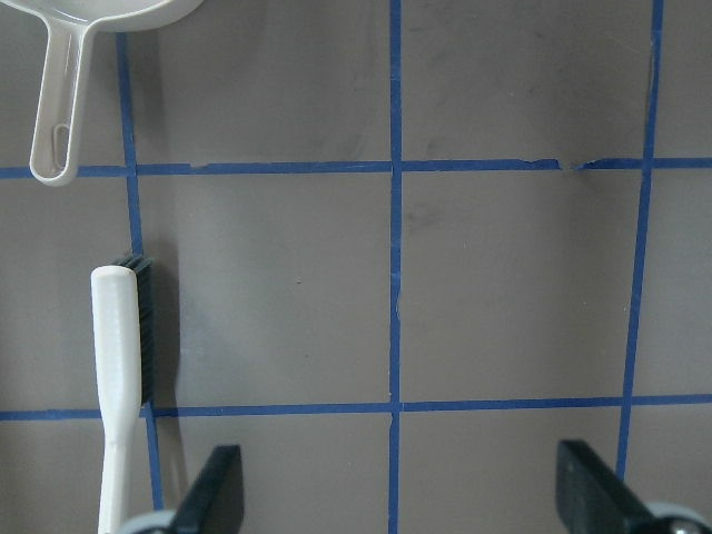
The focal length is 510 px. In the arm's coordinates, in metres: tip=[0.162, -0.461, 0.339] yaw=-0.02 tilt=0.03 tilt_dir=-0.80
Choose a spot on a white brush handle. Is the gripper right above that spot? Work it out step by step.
White brush handle: at (115, 295)
Where the gripper would land: (365, 288)
Error right in the picture ≈ -0.214 m
Error up in the picture ≈ 0.007 m
Picture right, in the arm's axes = (cos(yaw), sin(yaw)) = (cos(-0.02), sin(-0.02)) = (1.000, -0.020)
Picture up, in the arm's axes = (-sin(yaw), cos(yaw)) = (0.020, 1.000)
Move = error right × picture right + error up × picture up = -0.214 × (1.000, -0.020) + 0.007 × (0.020, 1.000) = (-0.214, 0.011) m
New position = tip + move = (0.162, -0.461) + (-0.214, 0.011) = (-0.052, -0.450) m
Length of the move = √((-0.214)² + 0.011²) = 0.214 m
Lined up (within 0.02 m)? 0.214 ≥ 0.02, so no
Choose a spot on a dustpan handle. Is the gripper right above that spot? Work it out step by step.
Dustpan handle: at (60, 110)
Where the gripper would land: (365, 288)
Error right in the picture ≈ -0.240 m
Error up in the picture ≈ 0.157 m
Picture right, in the arm's axes = (cos(yaw), sin(yaw)) = (cos(-0.02), sin(-0.02)) = (1.000, -0.020)
Picture up, in the arm's axes = (-sin(yaw), cos(yaw)) = (0.020, 1.000)
Move = error right × picture right + error up × picture up = -0.240 × (1.000, -0.020) + 0.157 × (0.020, 1.000) = (-0.237, 0.162) m
New position = tip + move = (0.162, -0.461) + (-0.237, 0.162) = (-0.075, -0.299) m
Length of the move = √((-0.237)² + 0.162²) = 0.287 m
Lined up (within 0.02 m)? 0.287 ≥ 0.02, so no
